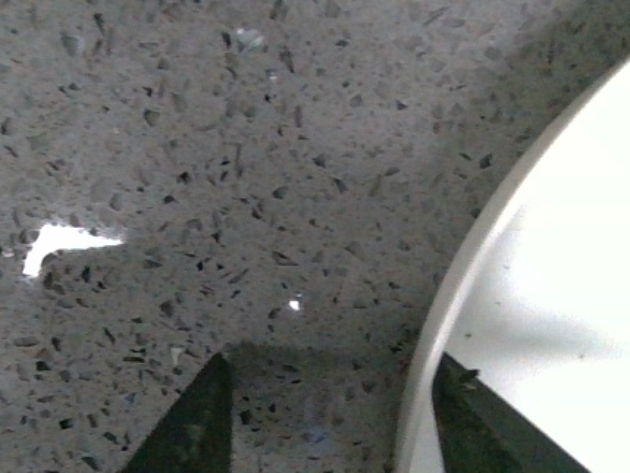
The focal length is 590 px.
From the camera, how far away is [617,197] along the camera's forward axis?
0.105 m

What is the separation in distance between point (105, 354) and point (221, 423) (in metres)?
0.023

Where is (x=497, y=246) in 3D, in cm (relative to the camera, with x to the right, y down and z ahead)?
(3.0, 0.2, 10.0)

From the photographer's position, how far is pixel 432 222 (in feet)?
0.329

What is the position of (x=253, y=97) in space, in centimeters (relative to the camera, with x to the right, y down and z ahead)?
(-1.0, -2.1, 9.0)

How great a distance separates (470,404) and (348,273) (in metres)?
0.028

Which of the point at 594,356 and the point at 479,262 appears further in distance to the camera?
the point at 594,356

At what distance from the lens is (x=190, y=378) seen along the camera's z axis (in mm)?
95

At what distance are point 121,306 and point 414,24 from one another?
64 millimetres

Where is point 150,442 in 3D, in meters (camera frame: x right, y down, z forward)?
(-0.022, 0.027, 0.074)

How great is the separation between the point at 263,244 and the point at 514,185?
3.8 centimetres

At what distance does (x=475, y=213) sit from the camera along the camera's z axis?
0.334 ft

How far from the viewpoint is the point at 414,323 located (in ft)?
0.338

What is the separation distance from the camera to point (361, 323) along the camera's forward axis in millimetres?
100

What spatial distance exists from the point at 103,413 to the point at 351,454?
0.044 meters

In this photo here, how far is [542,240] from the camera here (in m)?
0.102

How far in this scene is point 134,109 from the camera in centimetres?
8.6

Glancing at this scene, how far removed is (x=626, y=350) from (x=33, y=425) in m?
0.105

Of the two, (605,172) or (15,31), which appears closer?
(15,31)

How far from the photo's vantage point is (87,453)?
0.093 metres
